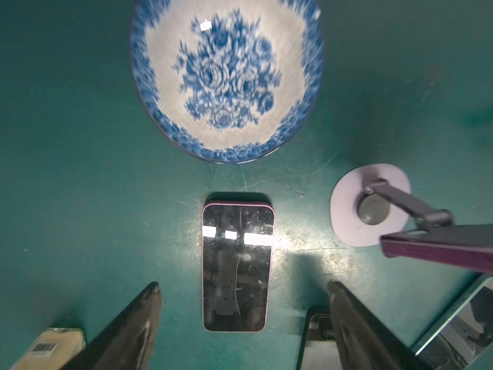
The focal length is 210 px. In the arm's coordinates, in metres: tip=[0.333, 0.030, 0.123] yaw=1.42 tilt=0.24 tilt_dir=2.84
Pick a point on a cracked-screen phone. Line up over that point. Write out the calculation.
Cracked-screen phone: pixel (238, 225)
Spot straight below the gripper: (240, 207)
Offset right in the picture ≈ -0.002 m
Offset up in the picture ≈ -0.018 m
Picture right, in the arm's axes = (cos(yaw), sin(yaw)) = (cos(1.42), sin(1.42)) = (0.150, 0.989)
Picture up, in the arm's axes = (-sin(yaw), cos(yaw)) = (-0.989, 0.150)
Move = offset right · picture right + offset up · picture up = -0.002 · (0.150, 0.989) + (-0.018) · (-0.989, 0.150) = (0.018, -0.005) m
Goal = tip + move = (0.333, 0.030) + (0.018, -0.005) = (0.351, 0.025) m
Length of the move = √(0.018² + (-0.005)²) = 0.019 m
Already lined up (within 0.02 m)? 0.019 < 0.02, so yes
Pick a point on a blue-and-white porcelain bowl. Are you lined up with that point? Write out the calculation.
Blue-and-white porcelain bowl: pixel (228, 60)
Spot straight below the gripper: (240, 207)
Offset right in the picture ≈ -0.010 m
Offset up in the picture ≈ 0.120 m
Picture right, in the arm's axes = (cos(yaw), sin(yaw)) = (cos(1.42), sin(1.42)) = (0.150, 0.989)
Picture up, in the arm's axes = (-sin(yaw), cos(yaw)) = (-0.989, 0.150)
Move = offset right · picture right + offset up · picture up = -0.010 · (0.150, 0.989) + 0.120 · (-0.989, 0.150) = (-0.120, 0.008) m
Goal = tip + move = (0.333, 0.030) + (-0.120, 0.008) = (0.213, 0.038) m
Length of the move = √((-0.120)² + 0.008²) = 0.120 m
Lined up (within 0.02 m)? 0.120 ≥ 0.02, so no
